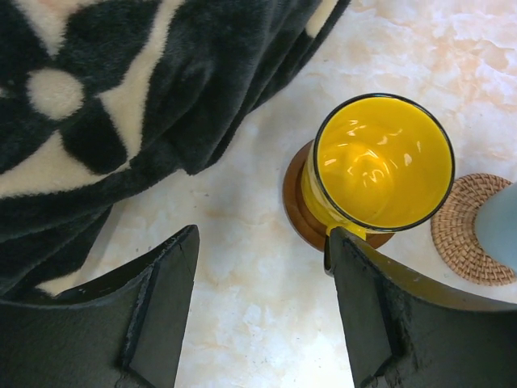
what's the side-to-side gap from the fingers to the yellow-orange cup near (384, 162)
Answer in centimeters. Round it. Spell it out. right ten centimetres
Need depth of the woven coaster near (468, 228) from the camera. Answer in centimeters. Round it. Spell it out. twenty-eight centimetres
What's the approach distance from the fingertips to the dark wooden coaster near (296, 196) in centimeters? Round it. Spell it out. nine centimetres
Tell me the sideways offset of the woven coaster near (468, 228) relative to the end effector. Answer in centimeters. Round it. Spell it out. right eighteen centimetres
